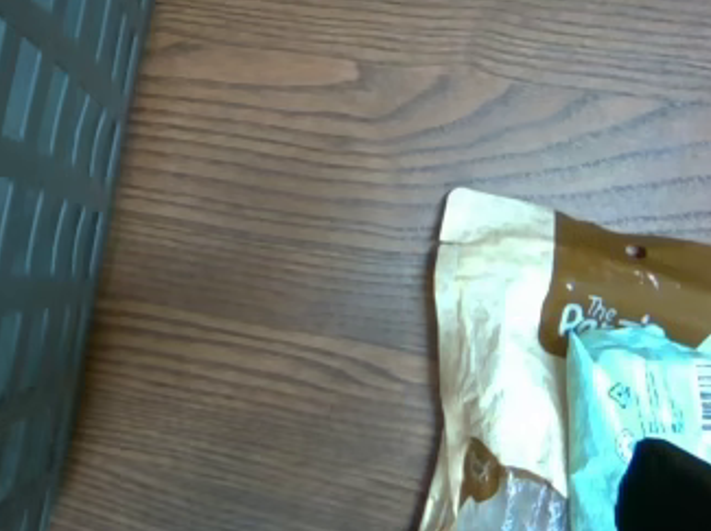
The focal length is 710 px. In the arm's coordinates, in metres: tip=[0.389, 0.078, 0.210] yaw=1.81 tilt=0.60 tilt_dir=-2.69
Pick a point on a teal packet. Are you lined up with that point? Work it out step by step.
Teal packet: pixel (657, 387)
Going straight down, the gripper lands at: (329, 363)
Error right in the image ≈ 0.115 m
Error up in the image ≈ -0.003 m
Image right, in the arm's axes = (cos(yaw), sin(yaw)) = (cos(1.81), sin(1.81)) = (-0.237, 0.972)
Image up, in the arm's axes = (-sin(yaw), cos(yaw)) = (-0.972, -0.237)
Move = error right × image right + error up × image up = 0.115 × (-0.237, 0.972) + (-0.003) × (-0.972, -0.237) = (-0.024, 0.112) m
Goal = tip + move = (0.389, 0.078) + (-0.024, 0.112) = (0.365, 0.190) m
Distance to move = √((-0.024)² + 0.112²) = 0.115 m
Lined up (within 0.02 m)? 0.115 ≥ 0.02, so no
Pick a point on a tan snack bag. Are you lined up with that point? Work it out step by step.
Tan snack bag: pixel (545, 276)
Going straight down, the gripper lands at: (329, 363)
Error right in the image ≈ 0.084 m
Error up in the image ≈ 0.036 m
Image right, in the arm's axes = (cos(yaw), sin(yaw)) = (cos(1.81), sin(1.81)) = (-0.237, 0.972)
Image up, in the arm's axes = (-sin(yaw), cos(yaw)) = (-0.972, -0.237)
Move = error right × image right + error up × image up = 0.084 × (-0.237, 0.972) + 0.036 × (-0.972, -0.237) = (-0.055, 0.073) m
Goal = tip + move = (0.389, 0.078) + (-0.055, 0.073) = (0.334, 0.151) m
Distance to move = √((-0.055)² + 0.073²) = 0.091 m
Lined up (within 0.02 m)? 0.091 ≥ 0.02, so no
